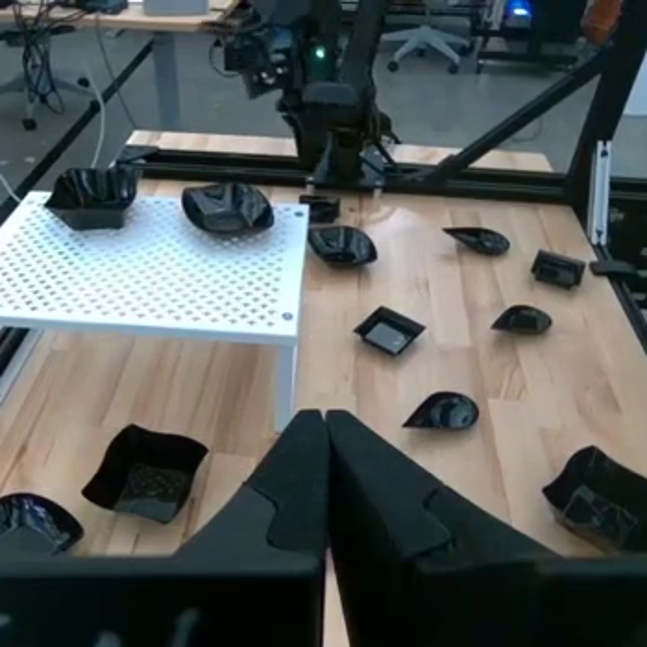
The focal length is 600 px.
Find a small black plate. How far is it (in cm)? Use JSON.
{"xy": [389, 331], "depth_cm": 70.0}
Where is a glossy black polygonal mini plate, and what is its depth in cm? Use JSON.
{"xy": [143, 481], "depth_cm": 53.0}
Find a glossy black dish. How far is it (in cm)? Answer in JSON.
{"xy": [614, 509], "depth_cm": 50.3}
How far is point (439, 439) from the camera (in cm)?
59.7
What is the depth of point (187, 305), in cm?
53.5
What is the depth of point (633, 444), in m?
0.59
